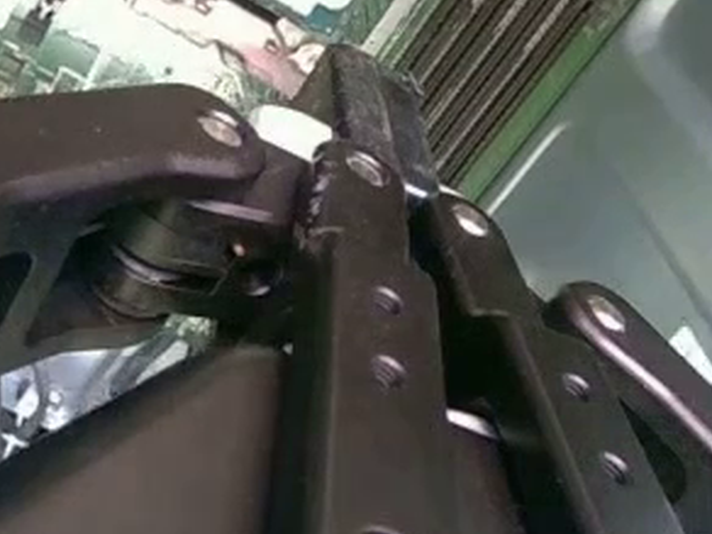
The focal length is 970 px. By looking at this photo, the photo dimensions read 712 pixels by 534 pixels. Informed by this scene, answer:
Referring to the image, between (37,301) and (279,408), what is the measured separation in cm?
3.3

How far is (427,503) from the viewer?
0.238ft

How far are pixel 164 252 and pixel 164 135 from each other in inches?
0.54

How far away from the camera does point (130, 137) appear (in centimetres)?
10.0

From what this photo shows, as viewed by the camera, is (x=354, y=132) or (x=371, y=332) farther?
(x=354, y=132)

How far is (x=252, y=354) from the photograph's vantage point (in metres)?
0.088

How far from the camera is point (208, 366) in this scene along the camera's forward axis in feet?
0.276

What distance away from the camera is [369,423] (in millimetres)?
77

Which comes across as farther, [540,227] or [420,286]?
[540,227]

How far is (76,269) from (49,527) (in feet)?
0.167

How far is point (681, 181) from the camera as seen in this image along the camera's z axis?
22.4cm

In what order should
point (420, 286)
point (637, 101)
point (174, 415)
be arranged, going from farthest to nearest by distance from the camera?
1. point (637, 101)
2. point (420, 286)
3. point (174, 415)

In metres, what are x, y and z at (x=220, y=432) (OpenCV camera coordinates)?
(-0.011, 0.013, 0.078)

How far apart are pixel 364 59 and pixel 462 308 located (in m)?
0.066

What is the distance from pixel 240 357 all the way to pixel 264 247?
0.094ft

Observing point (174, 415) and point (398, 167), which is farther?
point (398, 167)

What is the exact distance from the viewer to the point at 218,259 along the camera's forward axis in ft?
0.368

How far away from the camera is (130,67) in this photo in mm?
271

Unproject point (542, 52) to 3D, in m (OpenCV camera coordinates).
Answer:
(0.053, -0.061, 0.273)

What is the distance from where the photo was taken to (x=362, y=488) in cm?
7.0

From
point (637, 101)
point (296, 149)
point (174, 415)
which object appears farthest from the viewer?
point (637, 101)

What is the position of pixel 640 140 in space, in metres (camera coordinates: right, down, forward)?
(0.071, -0.032, 0.245)

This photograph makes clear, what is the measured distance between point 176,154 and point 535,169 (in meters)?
0.197
